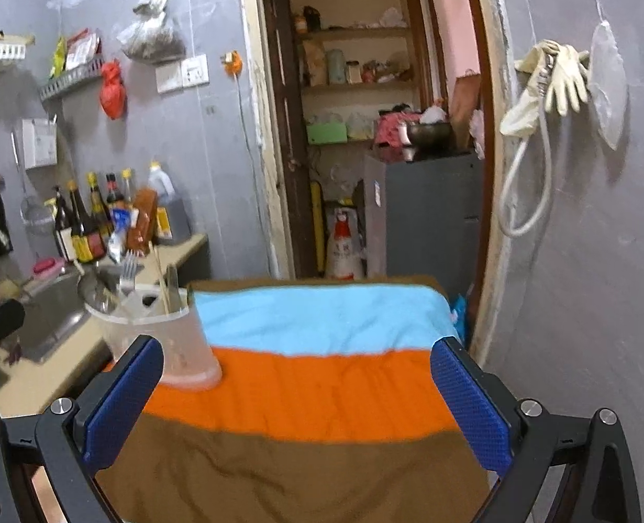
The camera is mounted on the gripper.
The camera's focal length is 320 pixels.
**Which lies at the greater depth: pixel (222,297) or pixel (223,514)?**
pixel (222,297)

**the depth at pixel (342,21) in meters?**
1.747

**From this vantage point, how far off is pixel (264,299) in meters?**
0.564

